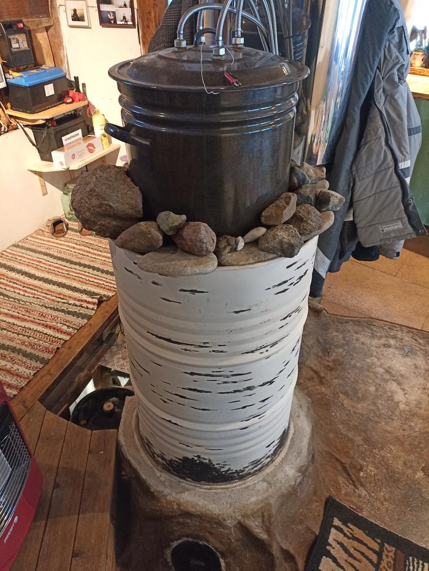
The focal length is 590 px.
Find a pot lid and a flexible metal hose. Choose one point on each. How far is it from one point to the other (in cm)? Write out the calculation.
Pot lid: pixel (213, 69), depth: about 140.1 cm
Flexible metal hose: pixel (214, 7), depth: about 146.7 cm
Difference in the image plane: about 17.9 cm
Depth difference = 146.7 - 140.1 = 6.6 cm
Distance = sqrt(difference in the image plane^2 + depth difference^2) = sqrt(17.9^2 + 6.6^2) = 19.1 cm
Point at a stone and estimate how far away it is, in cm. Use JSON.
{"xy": [177, 263], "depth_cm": 144.5}
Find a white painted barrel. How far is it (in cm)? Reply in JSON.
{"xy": [215, 360], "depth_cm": 163.8}
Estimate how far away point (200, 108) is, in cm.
136.7
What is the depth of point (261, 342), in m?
1.649
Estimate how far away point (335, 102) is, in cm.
212.4
